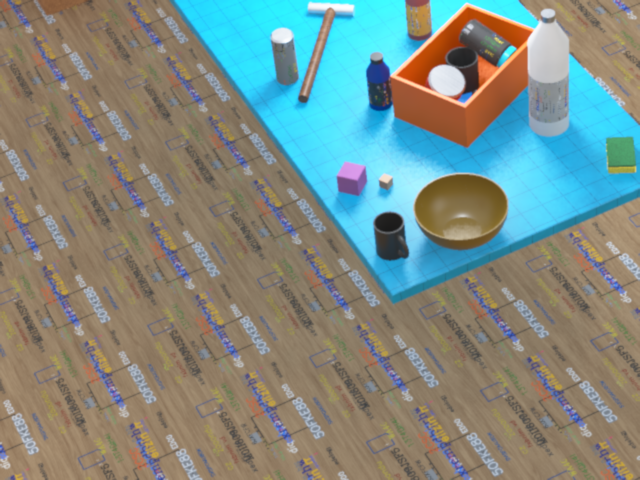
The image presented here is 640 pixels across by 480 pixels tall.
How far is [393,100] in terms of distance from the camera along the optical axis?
4150mm

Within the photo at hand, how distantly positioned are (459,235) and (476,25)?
0.555m

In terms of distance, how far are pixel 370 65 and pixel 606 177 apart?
58.5cm

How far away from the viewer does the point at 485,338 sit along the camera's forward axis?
4892 mm

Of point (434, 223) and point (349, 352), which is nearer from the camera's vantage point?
point (434, 223)

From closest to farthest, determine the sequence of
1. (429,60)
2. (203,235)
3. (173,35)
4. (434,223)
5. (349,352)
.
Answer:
(434,223)
(429,60)
(349,352)
(203,235)
(173,35)

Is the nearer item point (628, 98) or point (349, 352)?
point (349, 352)

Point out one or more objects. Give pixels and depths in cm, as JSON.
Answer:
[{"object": "bowl", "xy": [461, 210], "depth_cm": 394.4}, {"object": "can", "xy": [284, 56], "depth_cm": 423.3}]

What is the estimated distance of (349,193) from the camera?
4021mm

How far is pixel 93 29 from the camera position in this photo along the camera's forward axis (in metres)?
5.979

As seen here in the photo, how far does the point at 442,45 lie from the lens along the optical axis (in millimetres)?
4224

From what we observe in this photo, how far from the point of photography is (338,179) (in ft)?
13.134

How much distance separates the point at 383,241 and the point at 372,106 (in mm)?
481

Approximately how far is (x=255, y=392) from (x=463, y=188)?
113.4cm

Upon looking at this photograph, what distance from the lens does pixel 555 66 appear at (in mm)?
3951

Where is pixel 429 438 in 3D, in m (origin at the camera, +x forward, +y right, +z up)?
(4.675, 0.277, -0.501)

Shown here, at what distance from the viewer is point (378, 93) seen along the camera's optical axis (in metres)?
4.167

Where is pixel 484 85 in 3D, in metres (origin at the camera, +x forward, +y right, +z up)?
(4.051, 0.360, 0.338)
